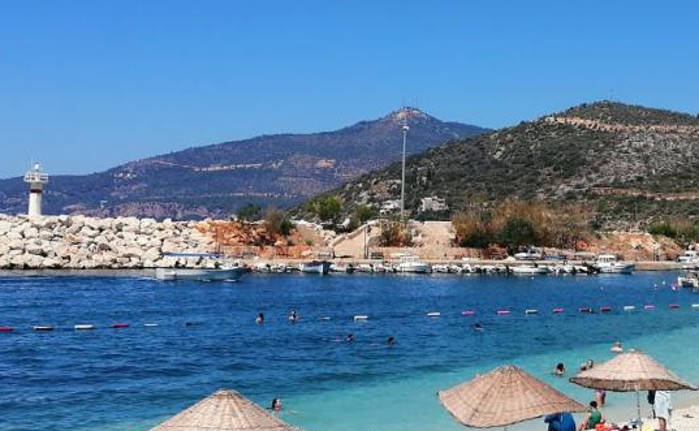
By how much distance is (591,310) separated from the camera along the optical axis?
4960cm

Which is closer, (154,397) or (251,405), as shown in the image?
(251,405)

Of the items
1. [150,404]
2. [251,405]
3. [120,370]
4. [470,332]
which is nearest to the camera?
[251,405]

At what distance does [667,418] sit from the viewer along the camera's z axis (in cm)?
1637

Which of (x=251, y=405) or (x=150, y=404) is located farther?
(x=150, y=404)

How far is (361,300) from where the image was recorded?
5947cm

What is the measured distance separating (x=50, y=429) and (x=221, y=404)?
13.2 meters

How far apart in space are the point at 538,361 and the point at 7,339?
19570 millimetres

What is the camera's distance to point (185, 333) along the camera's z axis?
136 ft

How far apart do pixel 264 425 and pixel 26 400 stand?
57.3ft

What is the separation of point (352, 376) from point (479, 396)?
18.8 meters

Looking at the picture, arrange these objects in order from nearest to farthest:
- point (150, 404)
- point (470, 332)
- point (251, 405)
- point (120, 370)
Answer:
point (251, 405) → point (150, 404) → point (120, 370) → point (470, 332)

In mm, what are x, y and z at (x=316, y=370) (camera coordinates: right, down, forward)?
(-916, 4615, 30508)

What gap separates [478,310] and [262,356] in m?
20.0

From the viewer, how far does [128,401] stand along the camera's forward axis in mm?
24752

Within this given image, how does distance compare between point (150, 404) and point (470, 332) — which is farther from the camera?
point (470, 332)

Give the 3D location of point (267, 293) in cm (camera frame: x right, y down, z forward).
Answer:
(-503, 502, 6583)

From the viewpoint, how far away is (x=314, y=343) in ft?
125

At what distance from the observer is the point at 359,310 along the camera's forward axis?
52630 mm

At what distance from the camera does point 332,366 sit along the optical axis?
31.2m

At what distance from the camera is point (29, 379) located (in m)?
28.4

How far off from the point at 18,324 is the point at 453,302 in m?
23.4

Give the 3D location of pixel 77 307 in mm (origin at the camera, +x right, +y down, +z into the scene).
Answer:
(-13423, 4733, 53520)
